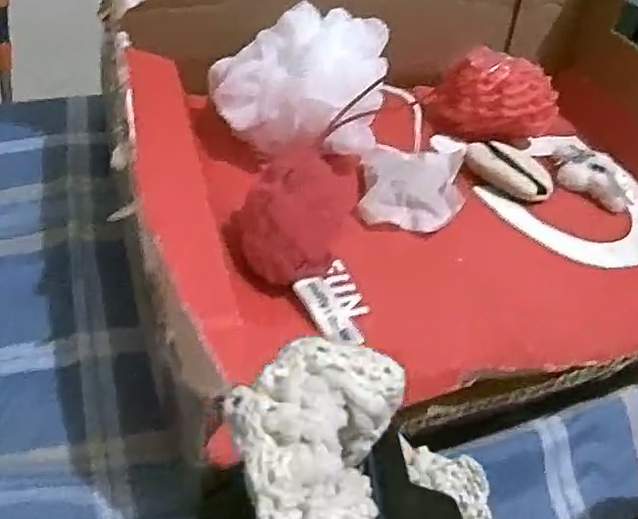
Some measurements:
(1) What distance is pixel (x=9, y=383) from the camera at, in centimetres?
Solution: 19.5 cm.
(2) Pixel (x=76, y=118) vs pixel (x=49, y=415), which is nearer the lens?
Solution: Pixel (x=49, y=415).
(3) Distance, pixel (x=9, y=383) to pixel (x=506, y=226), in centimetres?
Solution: 24.7 cm.
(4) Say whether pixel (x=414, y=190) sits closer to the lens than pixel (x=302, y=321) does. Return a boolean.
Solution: False
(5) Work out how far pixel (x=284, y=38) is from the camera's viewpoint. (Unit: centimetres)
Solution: 29.6 cm.
